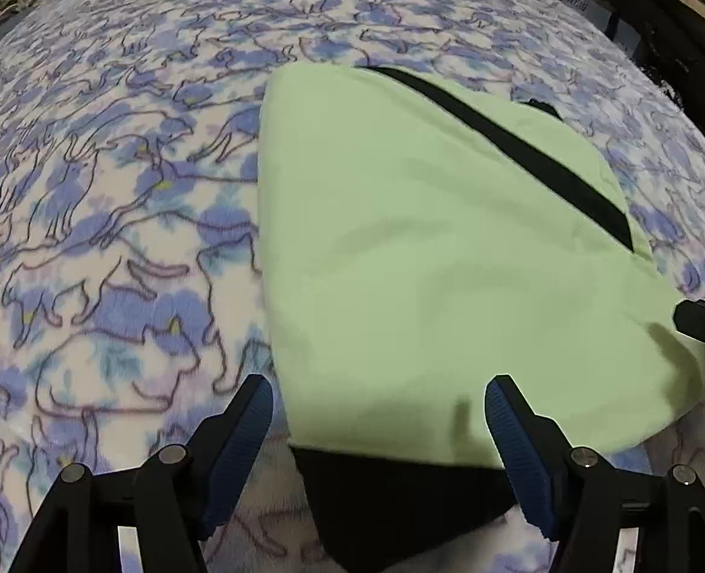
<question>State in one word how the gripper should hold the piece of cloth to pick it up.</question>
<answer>Gently</answer>
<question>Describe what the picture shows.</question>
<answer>A light green cloth item with black sections lies on a white, blue and purple fabric patterned with animal outlines, with dark gripper fingers at the lower edge.</answer>
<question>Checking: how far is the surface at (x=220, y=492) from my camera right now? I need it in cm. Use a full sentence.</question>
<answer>Relative to the camera, the surface at (x=220, y=492) sits at a depth of 7.2 cm.</answer>
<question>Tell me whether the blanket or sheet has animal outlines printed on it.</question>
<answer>Yes, the fabric is printed with outlines of animals that look like cats.</answer>
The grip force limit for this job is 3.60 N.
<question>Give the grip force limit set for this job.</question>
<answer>3.60 N</answer>
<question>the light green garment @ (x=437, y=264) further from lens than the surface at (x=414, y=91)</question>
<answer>no</answer>
